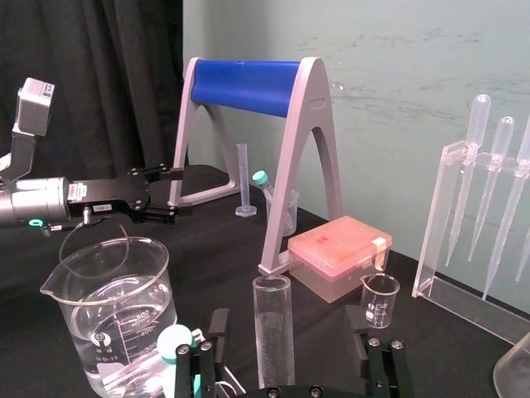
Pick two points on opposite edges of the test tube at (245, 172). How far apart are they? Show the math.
Actual size ≈ 13.6 cm
Edges: (245, 143), (245, 216)
Size in pixels = 216 - 143 = 73 px
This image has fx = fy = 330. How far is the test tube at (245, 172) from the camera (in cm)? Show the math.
Distance = focal length · actual size / size in pixels = 330 · 13.6 / 73 = 61.5 cm
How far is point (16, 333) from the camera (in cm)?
36.3
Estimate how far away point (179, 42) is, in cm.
111.6
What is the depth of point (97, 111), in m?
1.05
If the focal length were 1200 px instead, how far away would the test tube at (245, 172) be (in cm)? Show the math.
Distance = focal length · actual size / size in pixels = 1200 · 13.6 / 73 = 223.6 cm
